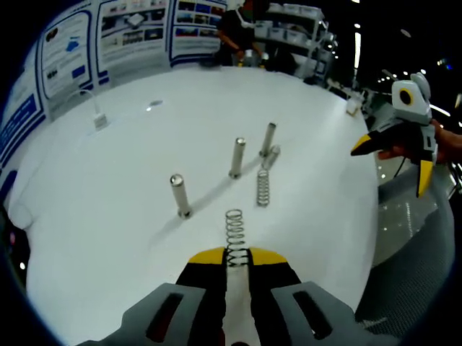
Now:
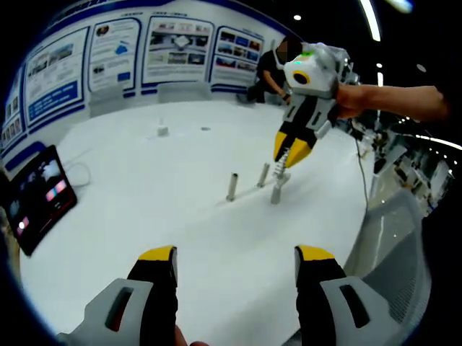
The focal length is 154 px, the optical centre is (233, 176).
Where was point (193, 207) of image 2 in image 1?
[129, 242]
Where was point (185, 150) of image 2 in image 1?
[124, 139]
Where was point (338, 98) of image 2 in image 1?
moved
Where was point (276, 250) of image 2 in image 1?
hidden
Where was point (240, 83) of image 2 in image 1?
[205, 50]
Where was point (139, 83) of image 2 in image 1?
[95, 73]
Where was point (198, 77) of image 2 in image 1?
[158, 52]
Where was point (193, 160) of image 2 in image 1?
[132, 152]
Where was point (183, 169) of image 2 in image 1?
[118, 171]
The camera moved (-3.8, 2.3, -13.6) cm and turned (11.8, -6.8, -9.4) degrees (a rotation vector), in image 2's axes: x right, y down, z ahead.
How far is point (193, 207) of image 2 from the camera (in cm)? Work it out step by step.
In image 1: (129, 242)
Lens distortion: too large to triangulate
Depth by eye ≈ 25.9 cm
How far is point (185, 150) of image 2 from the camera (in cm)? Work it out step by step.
In image 1: (124, 139)
Lens distortion: too large to triangulate
Depth by eye ≈ 41.3 cm
